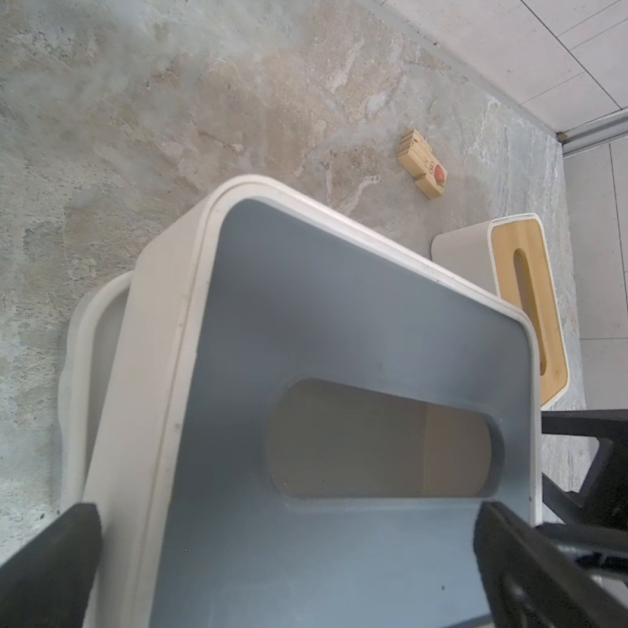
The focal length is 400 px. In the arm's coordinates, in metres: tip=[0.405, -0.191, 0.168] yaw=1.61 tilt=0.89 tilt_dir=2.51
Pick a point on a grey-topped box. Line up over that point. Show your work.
Grey-topped box: pixel (353, 358)
Spot straight below the gripper: (119, 434)
Offset right in the picture: about 0.026 m
Offset up in the picture: about 0.035 m
Picture right, in the arm's axes = (cos(yaw), sin(yaw)) = (cos(1.61), sin(1.61)) = (-0.039, 0.999)
Picture up, in the arm's axes = (-sin(yaw), cos(yaw)) = (-0.999, -0.039)
Move = offset right * picture right + offset up * picture up = 0.026 * (-0.039, 0.999) + 0.035 * (-0.999, -0.039) = (-0.036, 0.025) m
Goal = tip + move = (0.405, -0.191) + (-0.036, 0.025) = (0.369, -0.166) m
Length of the move = sqrt((-0.036)^2 + 0.025^2) = 0.044 m
Lined up before moving (within 0.02 m)? 0.044 >= 0.02, so no
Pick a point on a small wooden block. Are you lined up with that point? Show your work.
Small wooden block: pixel (422, 162)
Spot straight below the gripper: (119, 434)
Offset right in the picture: about 0.254 m
Offset up in the picture: about 0.214 m
Picture right, in the arm's axes = (cos(yaw), sin(yaw)) = (cos(1.61), sin(1.61)) = (-0.039, 0.999)
Picture up, in the arm's axes = (-sin(yaw), cos(yaw)) = (-0.999, -0.039)
Move = offset right * picture right + offset up * picture up = 0.254 * (-0.039, 0.999) + 0.214 * (-0.999, -0.039) = (-0.224, 0.245) m
Goal = tip + move = (0.405, -0.191) + (-0.224, 0.245) = (0.181, 0.054) m
Length of the move = sqrt((-0.224)^2 + 0.245^2) = 0.332 m
Lined up (within 0.02 m)? 0.332 >= 0.02, so no
